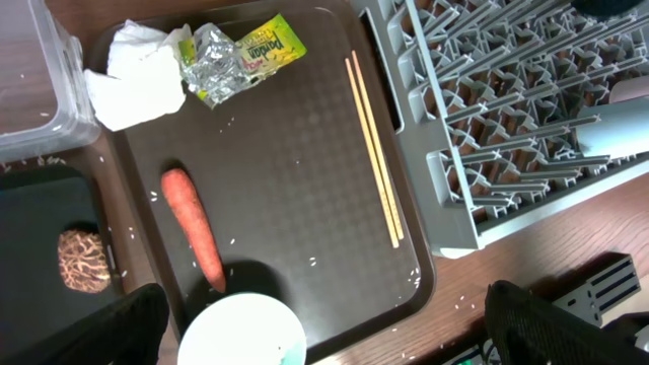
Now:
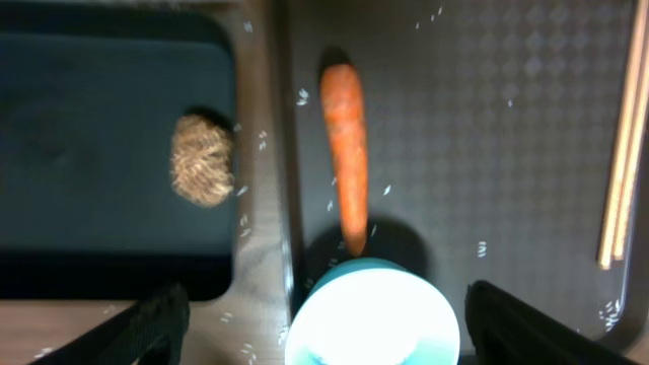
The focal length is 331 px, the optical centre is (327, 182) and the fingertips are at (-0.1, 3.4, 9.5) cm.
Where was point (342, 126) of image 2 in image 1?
[181, 208]
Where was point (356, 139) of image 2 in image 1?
[193, 214]
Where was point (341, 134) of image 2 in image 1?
[182, 214]
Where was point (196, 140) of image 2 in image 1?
[75, 247]
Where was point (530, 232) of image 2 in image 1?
[341, 239]
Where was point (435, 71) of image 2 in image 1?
[242, 155]
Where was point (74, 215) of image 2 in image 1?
out of view
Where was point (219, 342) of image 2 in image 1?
out of view
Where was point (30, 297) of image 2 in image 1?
out of view
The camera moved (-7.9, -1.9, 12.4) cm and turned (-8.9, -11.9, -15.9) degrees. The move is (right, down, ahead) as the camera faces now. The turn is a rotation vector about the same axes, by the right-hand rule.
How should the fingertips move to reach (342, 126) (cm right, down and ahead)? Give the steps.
Match in image 1: (181, 208)
Lens distortion: small
With the camera's turn undone = (181, 208) rotated by (8.9, 11.9, 15.9) degrees = (261, 127)
Shift in x = 261 - 342 = -81 px
Pixels from centre = 261 - 327 = -66 px
Depth = (focal length · move right - pixels from centre · move ahead) / shift = (331 · (-7.9) - (-66) · 12.4) / (-81) = (-2614.9 - (-818.4)) / (-81) = -1796.5 / (-81) = 22.2 cm
Right of the camera = (x - centre x) · depth / focal length = (342 - 327) · 22.2 / 331 = 1.0 cm
Down from the camera = (y - centre y) · depth / focal length = (126 - 182) · 22.2 / 331 = -3.8 cm
From the fingertips = (right, down, depth) - fingertips = (1.0, -3.8, 22.2) - (-0.1, 3.4, 9.5) = (1.1, -7.2, 12.7) cm
If I closed now, would that point be between the fingertips? no
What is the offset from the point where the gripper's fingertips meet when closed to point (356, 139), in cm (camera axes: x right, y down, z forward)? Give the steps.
Match in image 1: (193, 214)
Lens distortion: small
With the camera's turn undone = (193, 214) rotated by (8.9, 11.9, 15.9) degrees = (270, 136)
Shift in x = 270 - 356 = -86 px
Pixels from centre = 270 - 327 = -57 px
Depth = (focal length · move right - pixels from centre · move ahead) / shift = (331 · (-7.9) - (-57) · 12.4) / (-86) = (-2614.9 - (-706.8)) / (-86) = -1908.1 / (-86) = 22.2 cm
Right of the camera = (x - centre x) · depth / focal length = (356 - 327) · 22.2 / 331 = 1.9 cm
Down from the camera = (y - centre y) · depth / focal length = (139 - 182) · 22.2 / 331 = -2.9 cm
From the fingertips = (right, down, depth) - fingertips = (1.9, -2.9, 22.2) - (-0.1, 3.4, 9.5) = (2.0, -6.3, 12.7) cm
If I closed now, would that point be between the fingertips? no
